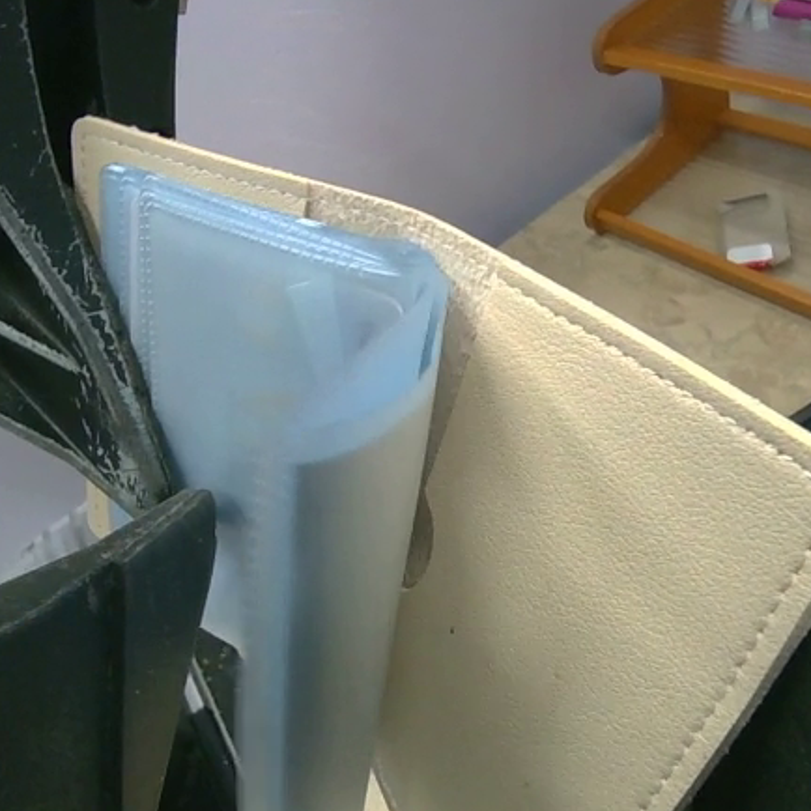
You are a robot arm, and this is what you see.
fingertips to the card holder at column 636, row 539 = 6.5 centimeters
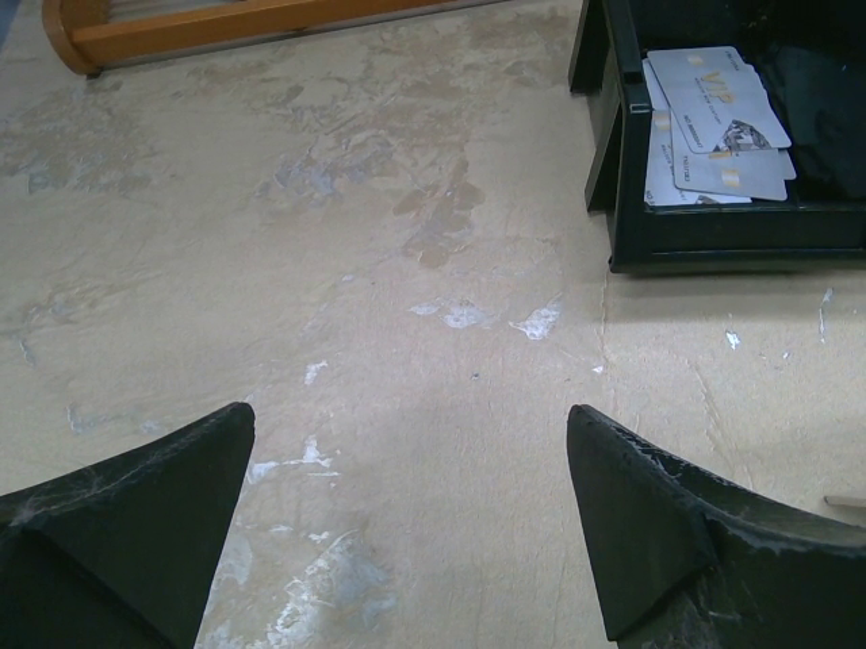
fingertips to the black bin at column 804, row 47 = 28.3 centimeters
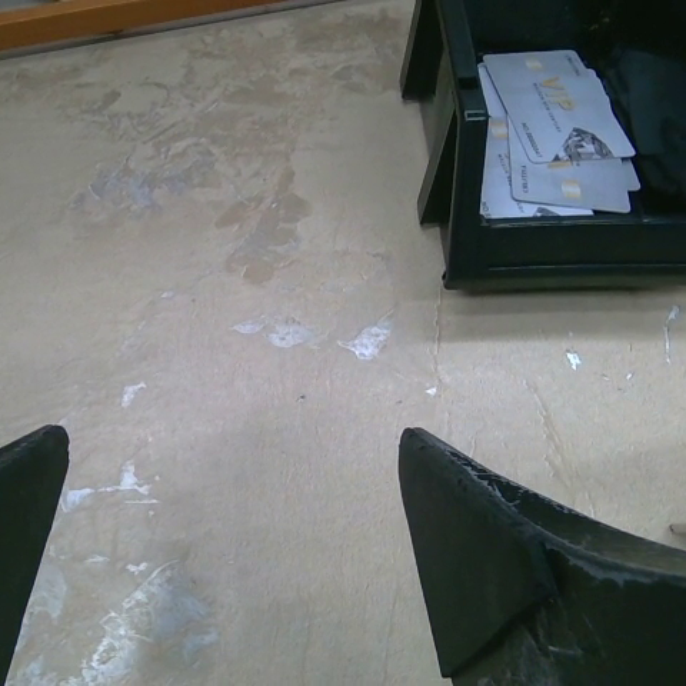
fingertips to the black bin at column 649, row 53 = 28.3 centimeters
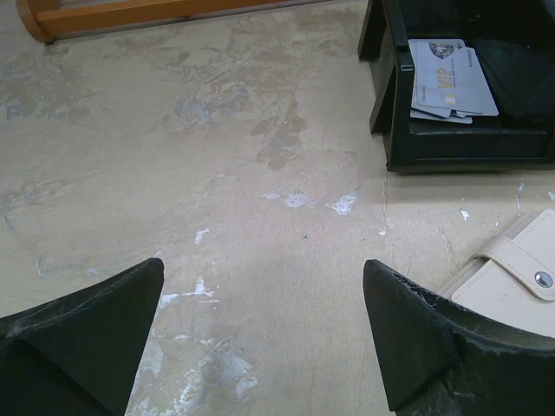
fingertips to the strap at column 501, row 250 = 16.1 centimeters
